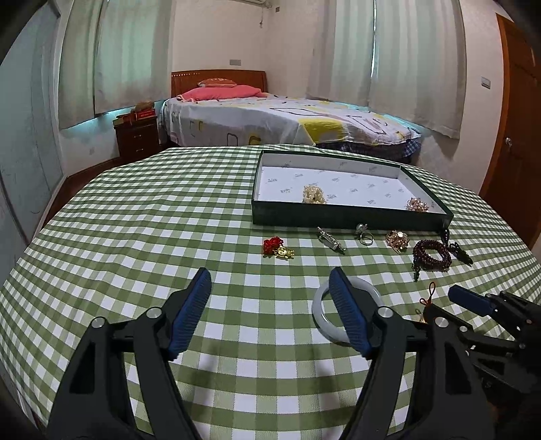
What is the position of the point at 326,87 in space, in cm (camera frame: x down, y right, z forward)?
(-137.6, 58.7, 182.2)

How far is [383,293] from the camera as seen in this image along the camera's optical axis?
0.178m

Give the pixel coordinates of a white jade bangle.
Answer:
[320, 305]

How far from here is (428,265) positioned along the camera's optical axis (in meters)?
0.202

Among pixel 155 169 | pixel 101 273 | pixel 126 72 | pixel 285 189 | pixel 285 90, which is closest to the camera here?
pixel 101 273

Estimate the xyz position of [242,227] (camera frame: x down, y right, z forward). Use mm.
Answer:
(12, -35, 260)

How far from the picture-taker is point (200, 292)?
0.093 metres

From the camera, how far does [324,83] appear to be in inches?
71.60

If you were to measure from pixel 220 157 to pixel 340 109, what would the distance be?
126.0 centimetres

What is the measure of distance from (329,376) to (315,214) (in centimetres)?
18.1

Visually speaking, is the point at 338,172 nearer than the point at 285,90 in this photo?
Yes

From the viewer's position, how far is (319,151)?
57.8 centimetres

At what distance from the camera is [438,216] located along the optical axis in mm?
246

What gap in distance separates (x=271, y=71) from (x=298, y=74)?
1.780 feet

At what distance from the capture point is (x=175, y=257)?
0.210 meters

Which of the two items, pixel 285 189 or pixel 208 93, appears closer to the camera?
pixel 285 189

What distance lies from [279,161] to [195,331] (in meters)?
0.358

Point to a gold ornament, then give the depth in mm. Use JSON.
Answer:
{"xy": [418, 205], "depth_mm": 298}

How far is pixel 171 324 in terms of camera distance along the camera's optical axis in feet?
0.219
